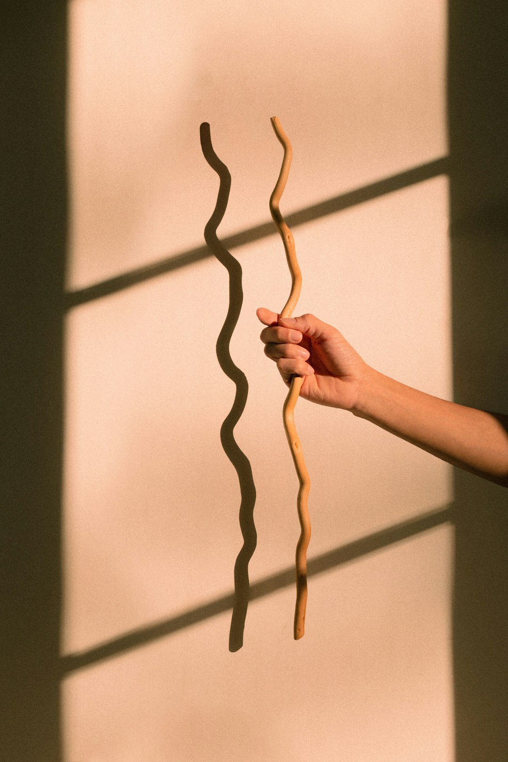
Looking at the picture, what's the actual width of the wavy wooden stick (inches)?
0.6 inches.

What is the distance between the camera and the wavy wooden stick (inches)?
31.1 inches.

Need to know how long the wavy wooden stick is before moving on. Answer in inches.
24.0 inches.

